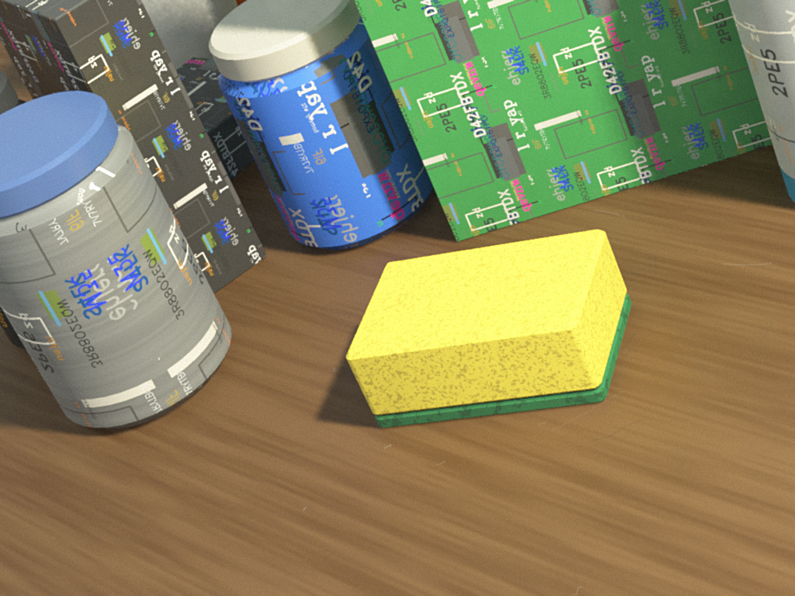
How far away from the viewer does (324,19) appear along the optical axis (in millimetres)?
832

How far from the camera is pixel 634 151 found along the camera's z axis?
0.828m

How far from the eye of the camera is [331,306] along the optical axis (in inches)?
33.51

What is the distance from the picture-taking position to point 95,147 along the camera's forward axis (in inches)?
30.54

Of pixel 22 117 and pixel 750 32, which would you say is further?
pixel 22 117

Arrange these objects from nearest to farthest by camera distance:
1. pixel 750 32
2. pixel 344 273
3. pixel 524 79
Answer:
pixel 750 32, pixel 524 79, pixel 344 273

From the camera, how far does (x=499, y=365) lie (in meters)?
0.723

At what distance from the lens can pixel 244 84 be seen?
847 mm

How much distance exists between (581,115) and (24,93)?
0.492 meters

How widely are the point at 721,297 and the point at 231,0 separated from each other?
17.20 inches

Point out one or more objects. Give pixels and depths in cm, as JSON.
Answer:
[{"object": "sponge", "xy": [492, 330], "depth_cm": 71.8}]

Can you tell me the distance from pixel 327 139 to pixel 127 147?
98 mm

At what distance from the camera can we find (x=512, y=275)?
0.744 metres

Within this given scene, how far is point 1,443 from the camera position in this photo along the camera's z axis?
861 mm

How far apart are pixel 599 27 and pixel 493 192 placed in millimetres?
91

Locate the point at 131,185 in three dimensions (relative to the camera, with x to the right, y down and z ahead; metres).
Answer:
(-0.110, -0.046, 0.789)

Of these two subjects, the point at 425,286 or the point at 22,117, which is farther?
the point at 22,117

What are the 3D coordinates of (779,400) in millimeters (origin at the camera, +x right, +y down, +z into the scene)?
(138, 37, 685)
